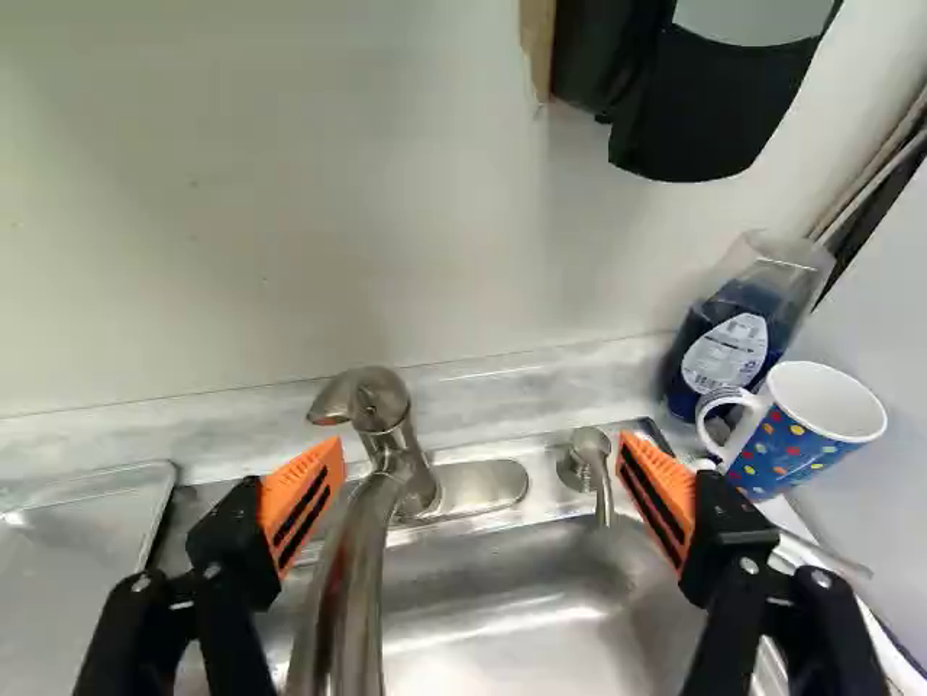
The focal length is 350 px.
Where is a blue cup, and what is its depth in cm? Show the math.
Location: (808, 413)
Opposite edges: (768, 375), (817, 474)
Size in pixels = √((817 − 768)² + (474 − 375)²) = 110 px
True size ≈ 9.6 cm
Distance = focal length × true size / size in pixels = 350 × 9.6 / 110 = 30.5 cm
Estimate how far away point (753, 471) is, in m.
0.336
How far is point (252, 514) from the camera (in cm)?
11.4
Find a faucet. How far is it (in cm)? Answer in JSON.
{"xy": [336, 660], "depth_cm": 13.2}
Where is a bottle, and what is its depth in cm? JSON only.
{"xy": [768, 282], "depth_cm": 28.3}
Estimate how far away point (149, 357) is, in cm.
32.3
